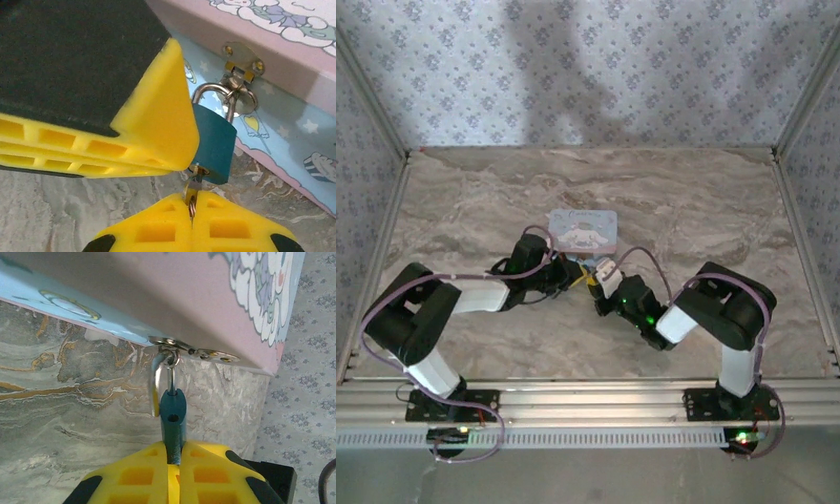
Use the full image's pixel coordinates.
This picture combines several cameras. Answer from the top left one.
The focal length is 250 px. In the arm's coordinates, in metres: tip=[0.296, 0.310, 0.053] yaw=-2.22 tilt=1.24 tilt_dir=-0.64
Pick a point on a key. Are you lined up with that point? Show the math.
Key: at (193, 188)
Going straight down, the gripper lands at: (192, 207)
Offset right in the image ≈ 0.000 m
Offset up in the image ≈ 0.003 m
Image right, in the arm's axes = (cos(yaw), sin(yaw)) = (cos(-2.22), sin(-2.22)) = (-0.605, -0.797)
Image up, in the arm's axes = (-sin(yaw), cos(yaw)) = (0.797, -0.605)
Move = offset right × image right + offset up × image up = 0.000 × (-0.605, -0.797) + 0.003 × (0.797, -0.605) = (0.002, -0.002) m
Goal = tip + move = (0.296, 0.310) + (0.002, -0.002) = (0.298, 0.308) m
Distance to move = √(0.002² + (-0.002)²) = 0.003 m
Lined up (within 0.02 m)? 0.003 < 0.02, so yes
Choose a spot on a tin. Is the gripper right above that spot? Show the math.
Tin: at (291, 28)
Going straight down, the gripper lands at: (192, 207)
Offset right in the image ≈ 0.042 m
Offset up in the image ≈ 0.054 m
Image right, in the arm's axes = (cos(yaw), sin(yaw)) = (cos(-2.22), sin(-2.22)) = (-0.605, -0.797)
Image up, in the arm's axes = (-sin(yaw), cos(yaw)) = (0.797, -0.605)
Move = offset right × image right + offset up × image up = 0.042 × (-0.605, -0.797) + 0.054 × (0.797, -0.605) = (0.018, -0.066) m
Goal = tip + move = (0.296, 0.310) + (0.018, -0.066) = (0.314, 0.244) m
Distance to move = √(0.018² + (-0.066)²) = 0.068 m
Lined up (within 0.02 m)? 0.068 ≥ 0.02, so no
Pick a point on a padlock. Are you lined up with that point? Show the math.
Padlock: at (215, 144)
Going straight down, the gripper lands at: (192, 207)
Offset right in the image ≈ 0.009 m
Offset up in the image ≈ 0.018 m
Image right, in the arm's axes = (cos(yaw), sin(yaw)) = (cos(-2.22), sin(-2.22)) = (-0.605, -0.797)
Image up, in the arm's axes = (-sin(yaw), cos(yaw)) = (0.797, -0.605)
Move = offset right × image right + offset up × image up = 0.009 × (-0.605, -0.797) + 0.018 × (0.797, -0.605) = (0.009, -0.018) m
Goal = tip + move = (0.296, 0.310) + (0.009, -0.018) = (0.305, 0.292) m
Distance to move = √(0.009² + (-0.018)²) = 0.02012 m
Lined up (within 0.02 m)? 0.02012 ≥ 0.02, so no
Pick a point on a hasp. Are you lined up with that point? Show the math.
Hasp: at (241, 60)
Going straight down, the gripper lands at: (192, 207)
Offset right in the image ≈ 0.022 m
Offset up in the image ≈ 0.051 m
Image right, in the arm's axes = (cos(yaw), sin(yaw)) = (cos(-2.22), sin(-2.22)) = (-0.605, -0.797)
Image up, in the arm's axes = (-sin(yaw), cos(yaw)) = (0.797, -0.605)
Move = offset right × image right + offset up × image up = 0.022 × (-0.605, -0.797) + 0.051 × (0.797, -0.605) = (0.027, -0.048) m
Goal = tip + move = (0.296, 0.310) + (0.027, -0.048) = (0.323, 0.262) m
Distance to move = √(0.027² + (-0.048)²) = 0.055 m
Lined up (within 0.02 m)? 0.055 ≥ 0.02, so no
